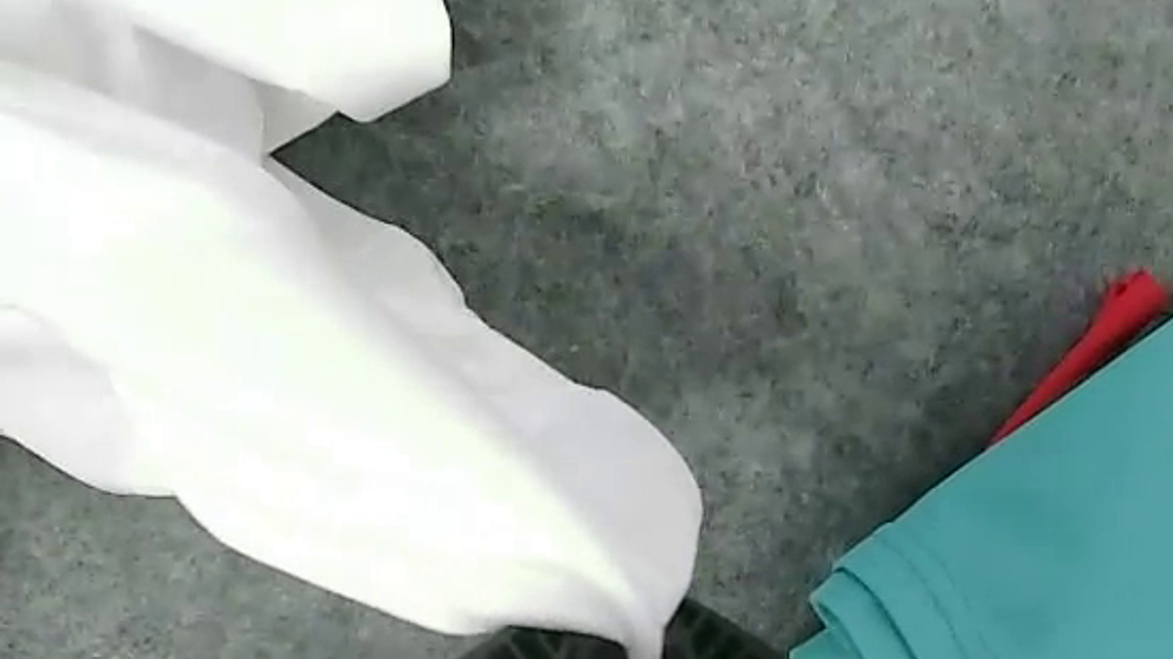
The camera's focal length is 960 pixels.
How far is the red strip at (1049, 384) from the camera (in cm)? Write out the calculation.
Real size: about 6.6 cm
Endpoints: (992, 441), (1155, 279)
Size in the image = sqrt((1155 - 992)^2 + (441 - 279)^2) = 230 px
Distance from the camera = focal length * real size / size in the image = 960 * 6.6 / 230 = 27.5 cm
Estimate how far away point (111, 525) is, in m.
0.246
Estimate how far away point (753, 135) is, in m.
0.266
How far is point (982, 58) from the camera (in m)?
0.275
